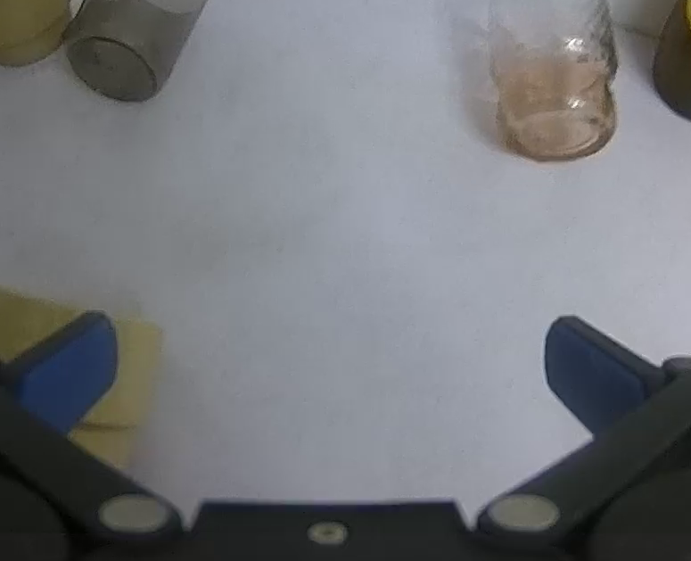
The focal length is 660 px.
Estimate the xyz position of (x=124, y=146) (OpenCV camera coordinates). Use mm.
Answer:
(-130, -76, 367)

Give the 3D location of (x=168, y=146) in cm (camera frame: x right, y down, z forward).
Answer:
(-10.3, -7.6, 37.0)

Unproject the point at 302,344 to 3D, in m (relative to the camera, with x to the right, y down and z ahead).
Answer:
(-0.021, 0.032, 0.327)

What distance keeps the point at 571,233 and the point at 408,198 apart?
0.315ft

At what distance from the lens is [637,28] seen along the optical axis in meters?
0.449

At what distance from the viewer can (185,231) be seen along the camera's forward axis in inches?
13.59

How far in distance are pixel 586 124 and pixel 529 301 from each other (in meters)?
0.107

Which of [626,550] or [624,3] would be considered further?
[624,3]

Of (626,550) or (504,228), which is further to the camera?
(504,228)

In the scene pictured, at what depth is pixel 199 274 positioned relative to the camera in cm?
33.5

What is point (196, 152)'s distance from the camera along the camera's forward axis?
369 mm

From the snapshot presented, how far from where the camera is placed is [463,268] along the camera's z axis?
349 mm

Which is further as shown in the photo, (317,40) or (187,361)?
(317,40)

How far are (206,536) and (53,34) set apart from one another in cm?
41.2

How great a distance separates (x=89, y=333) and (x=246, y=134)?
283mm

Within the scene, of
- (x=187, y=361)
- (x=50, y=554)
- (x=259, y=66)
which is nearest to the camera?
(x=50, y=554)

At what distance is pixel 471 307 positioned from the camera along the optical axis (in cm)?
34.0

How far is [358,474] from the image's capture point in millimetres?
300

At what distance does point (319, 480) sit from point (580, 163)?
0.803 ft

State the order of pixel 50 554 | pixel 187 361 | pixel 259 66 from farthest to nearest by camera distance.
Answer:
pixel 259 66
pixel 187 361
pixel 50 554

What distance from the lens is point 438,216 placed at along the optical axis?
363 millimetres

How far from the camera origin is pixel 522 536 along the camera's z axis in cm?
5.9

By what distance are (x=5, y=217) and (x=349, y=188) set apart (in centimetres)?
19.6
